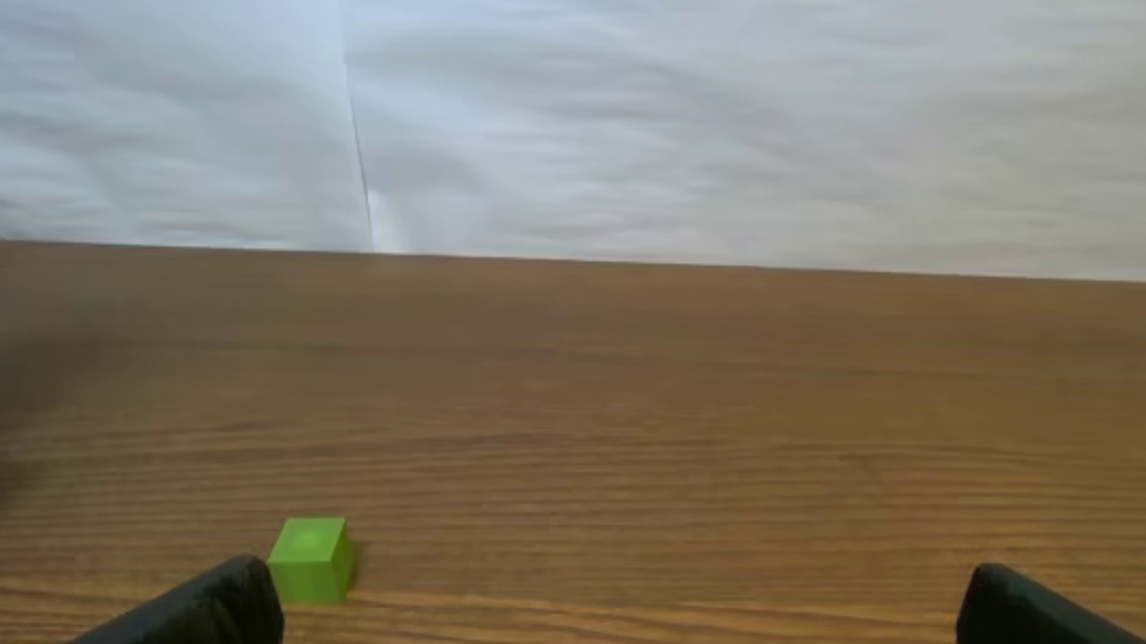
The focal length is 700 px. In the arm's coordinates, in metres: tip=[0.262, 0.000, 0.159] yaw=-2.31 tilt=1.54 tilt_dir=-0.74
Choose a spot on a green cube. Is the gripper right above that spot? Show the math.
Green cube: at (313, 560)
Where the gripper would land: below the image
Gap right in the image: about -0.128 m
Gap up in the image: about 0.146 m
Image right, in the arm's axes = (cos(yaw), sin(yaw)) = (cos(-2.31), sin(-2.31)) = (-0.674, -0.739)
Image up, in the arm's axes = (-sin(yaw), cos(yaw)) = (0.739, -0.674)
Move = gap right * image right + gap up * image up = -0.128 * (-0.674, -0.739) + 0.146 * (0.739, -0.674) = (0.194, -0.004) m
Goal = tip + move = (0.262, 0.000) + (0.194, -0.004) = (0.456, -0.004) m
Length of the move = sqrt(0.194^2 + (-0.004)^2) = 0.194 m
Lined up (within 0.02 m)? 0.194 >= 0.02, so no
